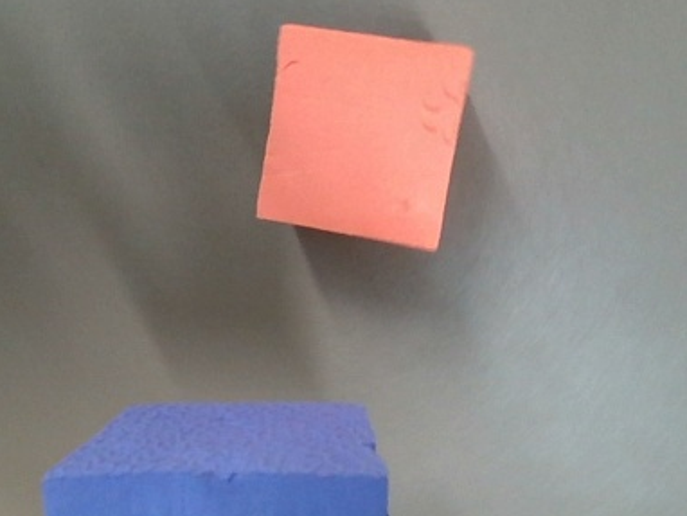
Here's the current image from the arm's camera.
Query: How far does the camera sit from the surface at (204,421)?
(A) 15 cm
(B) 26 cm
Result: A
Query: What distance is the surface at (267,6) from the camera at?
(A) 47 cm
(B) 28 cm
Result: B
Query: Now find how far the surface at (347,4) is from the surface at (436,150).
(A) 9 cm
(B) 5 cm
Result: A
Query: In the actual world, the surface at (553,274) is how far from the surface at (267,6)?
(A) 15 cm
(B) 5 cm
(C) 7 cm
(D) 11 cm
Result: A
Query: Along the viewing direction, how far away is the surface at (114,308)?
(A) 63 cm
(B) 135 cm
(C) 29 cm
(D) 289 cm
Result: C
